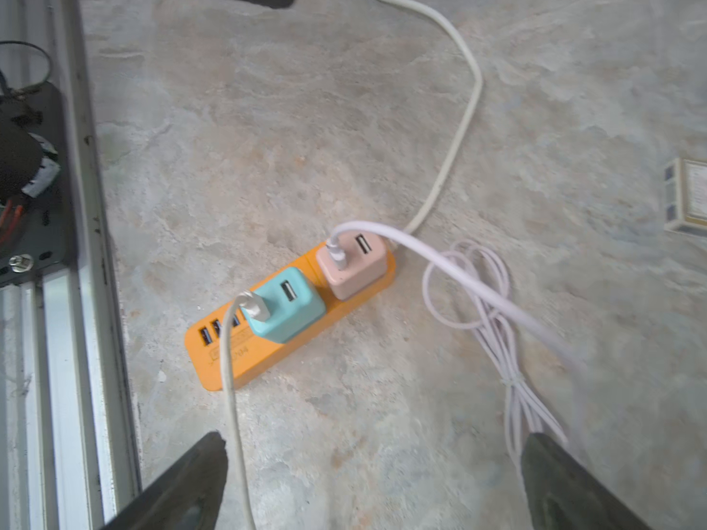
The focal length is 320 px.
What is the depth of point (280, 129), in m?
0.33
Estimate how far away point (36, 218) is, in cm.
29.2
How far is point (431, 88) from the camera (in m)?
0.34
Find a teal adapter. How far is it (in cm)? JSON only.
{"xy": [283, 305], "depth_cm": 20.0}
